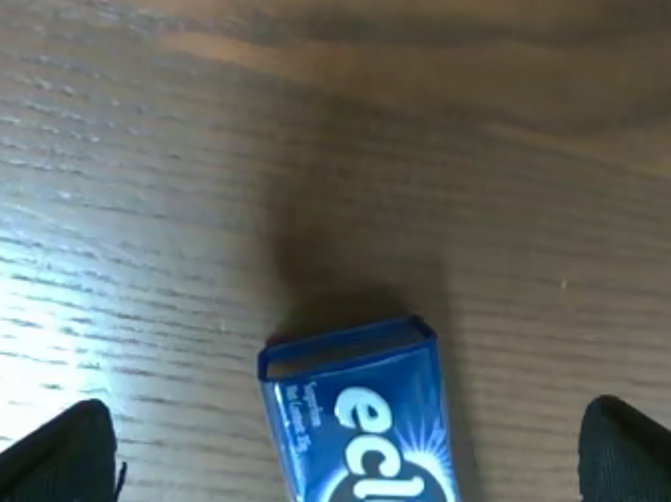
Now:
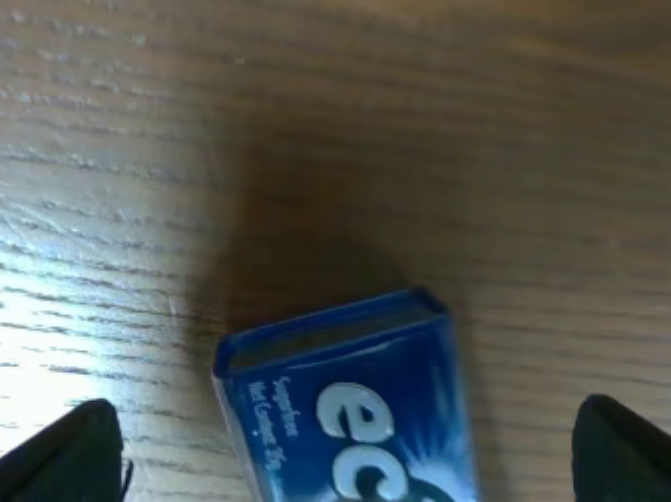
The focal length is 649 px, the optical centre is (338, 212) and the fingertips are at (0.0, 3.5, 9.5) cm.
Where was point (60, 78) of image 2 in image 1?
[143, 149]
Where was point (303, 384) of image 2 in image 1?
[326, 388]
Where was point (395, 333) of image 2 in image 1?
[396, 352]
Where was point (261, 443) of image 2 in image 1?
[294, 431]
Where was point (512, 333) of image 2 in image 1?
[485, 352]
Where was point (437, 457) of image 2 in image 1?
[424, 445]
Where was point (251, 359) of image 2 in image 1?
[286, 368]
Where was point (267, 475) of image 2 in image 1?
[297, 455]
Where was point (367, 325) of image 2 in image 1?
[375, 344]
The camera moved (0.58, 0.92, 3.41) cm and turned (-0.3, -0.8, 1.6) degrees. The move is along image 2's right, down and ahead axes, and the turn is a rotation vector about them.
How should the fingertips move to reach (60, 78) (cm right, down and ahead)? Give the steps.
Same point in image 1: (143, 149)
Lens distortion: small
Without the rotation = (143, 149) rotated by (0.3, 0.8, -1.6) degrees = (151, 151)
Parallax in x = 151 − 60 = 91 px
Pixels from centre = 151 − 338 = -187 px
Depth = (focal length × move right − pixels from centre × move ahead) ÷ parallax = (649 × 0.58 − (-187) × 3.41) ÷ 91 = (376.42 − (-637.67)) ÷ 91 = 1014.09 ÷ 91 = 11.1 cm
Right of the camera = (x − centre x) × depth ÷ focal length = (60 − 338) × 11.1 ÷ 649 = -4.8 cm
Down from the camera = (y − centre y) × depth ÷ focal length = (78 − 212) × 11.1 ÷ 649 = -2.3 cm
Offset = (right, down, depth) − fingertips = (-4.8, -2.3, 11.1) − (0.0, 3.5, 9.5) = (-4.8, -5.8, 1.6) cm
Between the fingers? no
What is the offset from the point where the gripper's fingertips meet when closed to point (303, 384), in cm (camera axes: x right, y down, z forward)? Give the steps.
Same point in image 1: (326, 388)
Lens distortion: small
Without the rotation = (326, 388) rotated by (0.3, 0.8, -1.6) degrees = (340, 384)
Parallax in x = 340 − 303 = 37 px
Pixels from centre = 340 − 338 = 2 px
Depth = (focal length × move right − pixels from centre × move ahead) ÷ parallax = (649 × 0.58 − 2 × 3.41) ÷ 37 = (376.42 − 6.82) ÷ 37 = 369.6 ÷ 37 = 10.0 cm
Right of the camera = (x − centre x) × depth ÷ focal length = (303 − 338) × 10.0 ÷ 649 = -0.5 cm
Down from the camera = (y − centre y) × depth ÷ focal length = (384 − 212) × 10.0 ÷ 649 = 2.7 cm
Offset = (right, down, depth) − fingertips = (-0.5, 2.7, 10.0) − (0.0, 3.5, 9.5) = (-0.5, -0.8, 0.5) cm
Between the fingers? maybe
